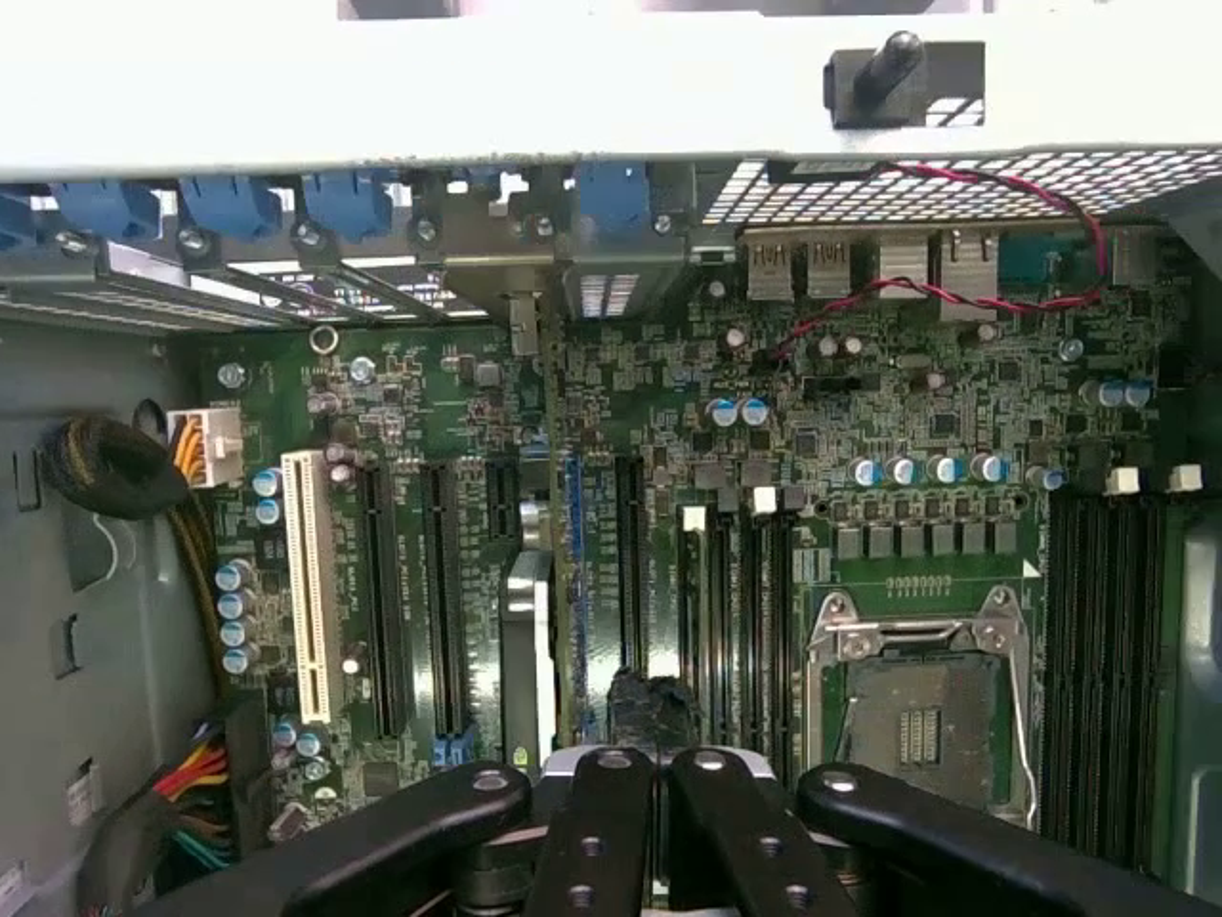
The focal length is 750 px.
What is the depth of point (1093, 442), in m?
0.247
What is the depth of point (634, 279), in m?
0.152
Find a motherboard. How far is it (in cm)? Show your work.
Pixel: (468, 530)
Edges: (220, 554), (1046, 539)
Size in the image = √((1046 − 220)² + (554 − 539)²) = 826 px
Physical size ≈ 27.2 cm
Depth = focal length × physical size / size in the image = 750 × 27.2 / 826 = 24.7 cm
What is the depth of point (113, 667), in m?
0.203
